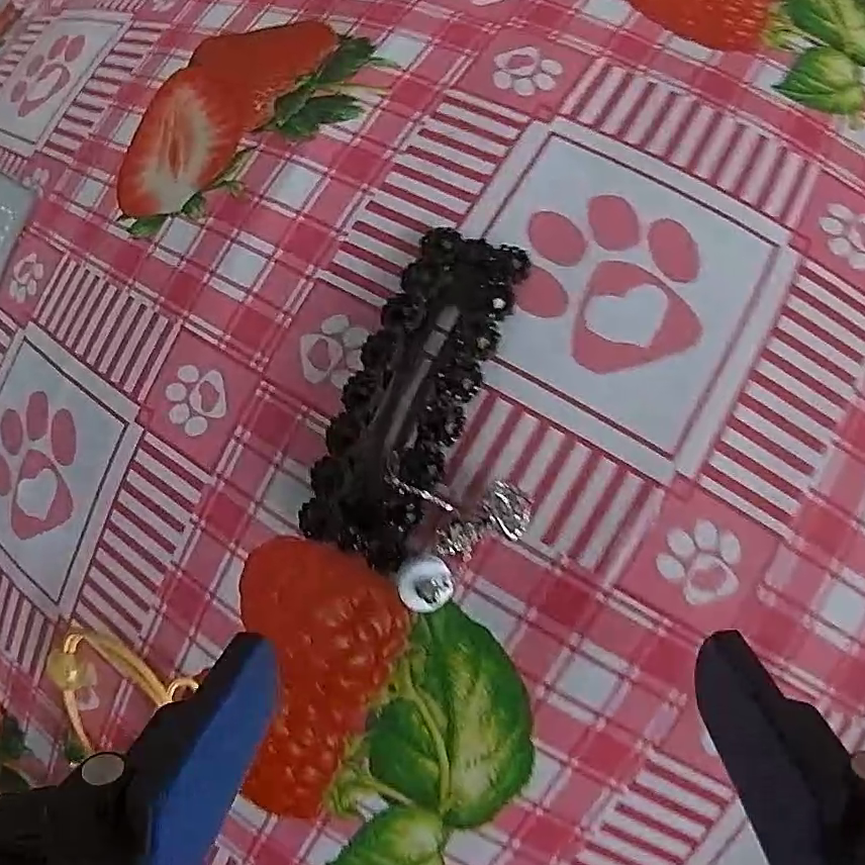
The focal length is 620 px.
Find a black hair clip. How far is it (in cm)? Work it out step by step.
Location: (397, 428)
Endpoints: (345, 550), (472, 240)
Span in the image = sqrt((472 - 345)^2 + (550 - 240)^2) = 335 px
True span ≈ 7.8 cm
Distance = focal length * true span / span in the image = 620 * 7.8 / 335 = 14.4 cm
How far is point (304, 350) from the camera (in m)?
0.148
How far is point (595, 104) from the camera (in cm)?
14.2
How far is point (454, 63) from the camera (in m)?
0.148
